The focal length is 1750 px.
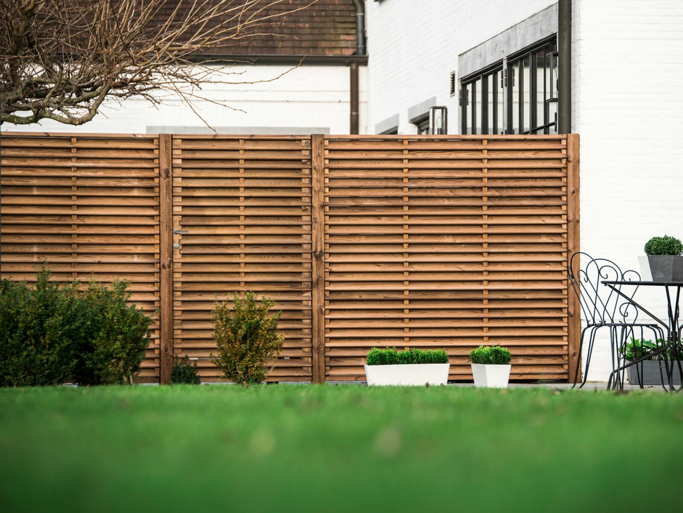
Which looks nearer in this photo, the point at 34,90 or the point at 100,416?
the point at 100,416

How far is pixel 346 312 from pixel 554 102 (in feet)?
12.7

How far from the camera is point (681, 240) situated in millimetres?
16203

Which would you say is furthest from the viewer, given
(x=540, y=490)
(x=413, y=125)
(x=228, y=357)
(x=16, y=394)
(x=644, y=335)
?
(x=413, y=125)

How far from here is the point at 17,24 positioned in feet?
52.3

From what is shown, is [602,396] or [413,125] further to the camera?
[413,125]

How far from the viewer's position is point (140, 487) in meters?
5.20

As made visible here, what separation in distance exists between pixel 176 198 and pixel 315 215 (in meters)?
1.29

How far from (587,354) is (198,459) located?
34.7 feet

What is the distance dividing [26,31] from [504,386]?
17.5 feet

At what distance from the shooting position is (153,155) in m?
16.0

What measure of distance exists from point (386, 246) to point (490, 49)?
6471 millimetres

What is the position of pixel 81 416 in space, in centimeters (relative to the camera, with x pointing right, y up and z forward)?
(-119, -73, 800)

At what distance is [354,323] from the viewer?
639 inches

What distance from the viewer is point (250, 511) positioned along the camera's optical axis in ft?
15.6

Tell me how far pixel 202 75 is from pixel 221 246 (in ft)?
45.0

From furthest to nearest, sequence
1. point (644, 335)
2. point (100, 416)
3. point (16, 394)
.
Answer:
point (644, 335) > point (16, 394) > point (100, 416)

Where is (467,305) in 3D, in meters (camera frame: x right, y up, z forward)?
(1.17, -0.45, 16.31)

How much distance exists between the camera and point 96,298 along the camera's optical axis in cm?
1330

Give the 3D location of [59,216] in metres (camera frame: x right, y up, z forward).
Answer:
(-2.56, 0.36, 15.88)

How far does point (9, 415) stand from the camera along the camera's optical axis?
8102 millimetres

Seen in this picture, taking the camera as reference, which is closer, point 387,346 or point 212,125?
point 387,346

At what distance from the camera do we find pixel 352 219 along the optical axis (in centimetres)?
1627
